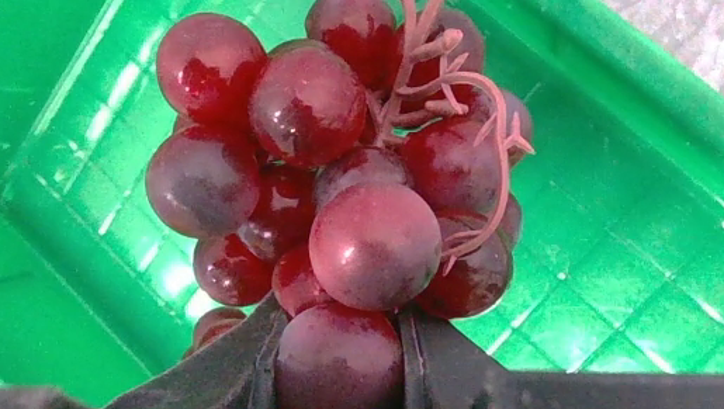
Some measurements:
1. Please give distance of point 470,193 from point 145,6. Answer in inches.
8.3 inches.
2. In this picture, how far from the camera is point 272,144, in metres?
0.113 metres.
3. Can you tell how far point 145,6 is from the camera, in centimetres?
27.3 centimetres.
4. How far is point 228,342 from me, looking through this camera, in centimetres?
10.0 centimetres.
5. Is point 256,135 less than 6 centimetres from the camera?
No.
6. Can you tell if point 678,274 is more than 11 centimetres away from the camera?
Yes.
